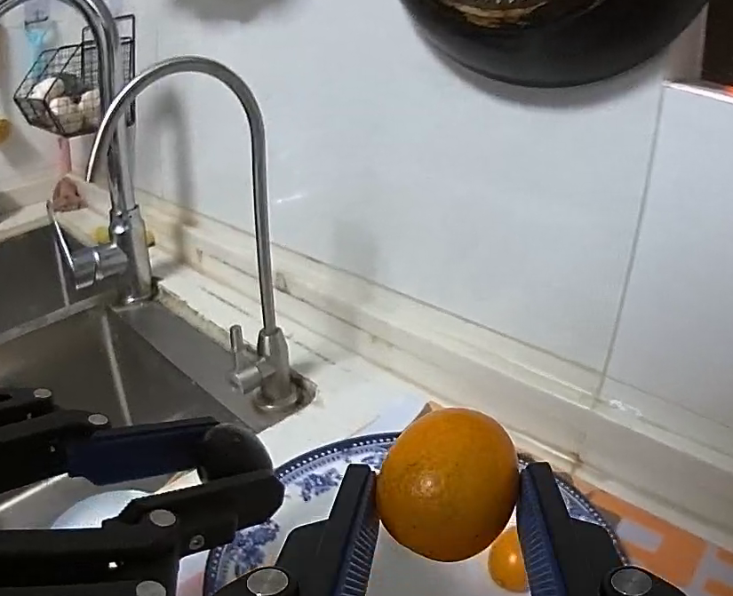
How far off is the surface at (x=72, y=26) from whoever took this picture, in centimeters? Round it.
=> It's about 83 cm away.
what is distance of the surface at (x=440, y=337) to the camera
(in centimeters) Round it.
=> 40 cm.
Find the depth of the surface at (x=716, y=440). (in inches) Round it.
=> The depth is 11 in.
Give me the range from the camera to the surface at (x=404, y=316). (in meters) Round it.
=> That's 0.43 m.
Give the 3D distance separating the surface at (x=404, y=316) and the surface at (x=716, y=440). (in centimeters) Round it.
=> approx 25 cm
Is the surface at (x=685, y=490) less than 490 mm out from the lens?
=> yes
